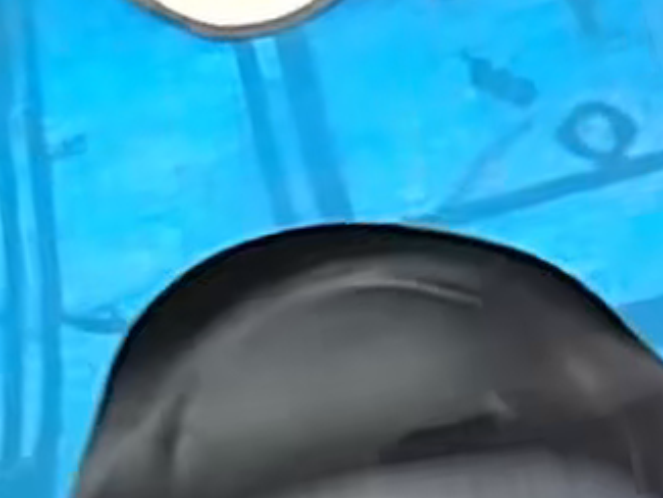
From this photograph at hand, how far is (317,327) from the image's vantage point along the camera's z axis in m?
0.389

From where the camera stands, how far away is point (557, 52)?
46.2cm

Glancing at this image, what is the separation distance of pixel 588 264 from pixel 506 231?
2.5cm

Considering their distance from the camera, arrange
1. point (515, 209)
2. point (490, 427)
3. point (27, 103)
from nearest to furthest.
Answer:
point (490, 427) → point (515, 209) → point (27, 103)

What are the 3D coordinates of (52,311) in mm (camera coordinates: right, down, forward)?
(-75, 17, 435)

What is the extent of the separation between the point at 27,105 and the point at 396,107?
0.360 feet

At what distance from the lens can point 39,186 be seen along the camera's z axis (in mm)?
458

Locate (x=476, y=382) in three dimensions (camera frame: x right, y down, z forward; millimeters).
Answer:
(35, 33, 384)

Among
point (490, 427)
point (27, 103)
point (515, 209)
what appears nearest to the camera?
point (490, 427)

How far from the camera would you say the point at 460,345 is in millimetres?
383

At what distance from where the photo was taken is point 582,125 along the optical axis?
44.5 centimetres

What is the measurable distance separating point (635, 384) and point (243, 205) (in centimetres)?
12.4

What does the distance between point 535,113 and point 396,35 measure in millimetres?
52

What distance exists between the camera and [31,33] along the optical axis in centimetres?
49.1

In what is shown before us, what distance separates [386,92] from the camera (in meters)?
0.461

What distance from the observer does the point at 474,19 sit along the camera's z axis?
47.4 cm

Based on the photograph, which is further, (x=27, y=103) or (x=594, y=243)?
(x=27, y=103)

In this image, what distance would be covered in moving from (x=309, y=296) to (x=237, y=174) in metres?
0.073

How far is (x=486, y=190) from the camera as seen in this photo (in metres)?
0.434

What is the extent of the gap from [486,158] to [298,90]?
62mm

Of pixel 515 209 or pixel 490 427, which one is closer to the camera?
pixel 490 427

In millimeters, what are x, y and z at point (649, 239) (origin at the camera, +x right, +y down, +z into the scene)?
(85, -2, 416)
